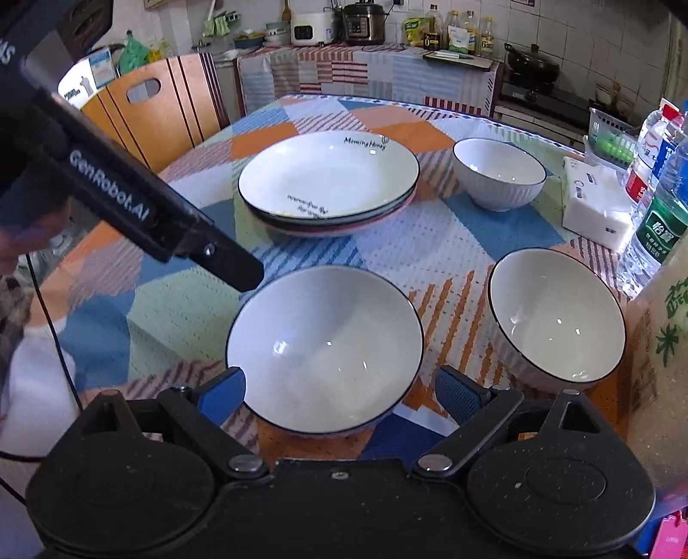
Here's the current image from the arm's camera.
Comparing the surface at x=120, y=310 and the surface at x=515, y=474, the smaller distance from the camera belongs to the surface at x=515, y=474.
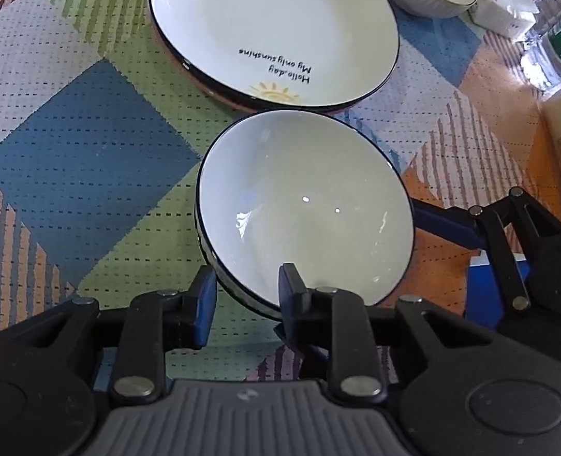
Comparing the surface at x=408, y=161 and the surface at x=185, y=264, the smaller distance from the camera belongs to the surface at x=185, y=264.
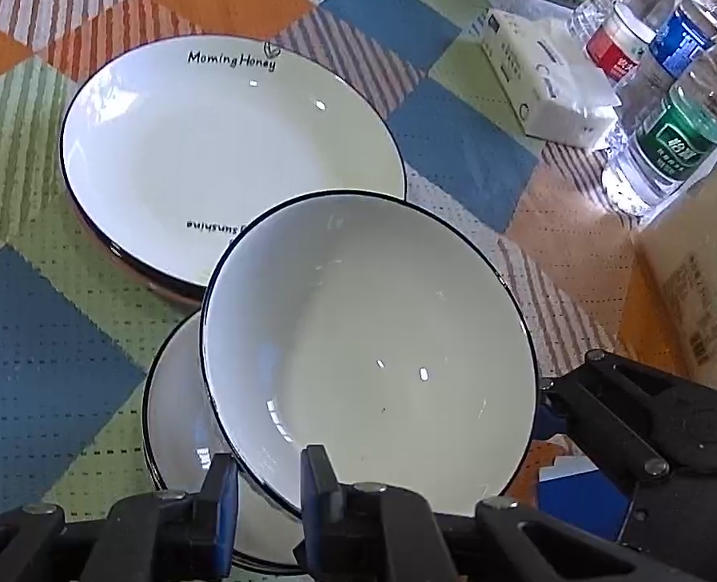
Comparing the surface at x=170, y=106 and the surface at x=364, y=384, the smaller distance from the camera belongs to the surface at x=364, y=384.
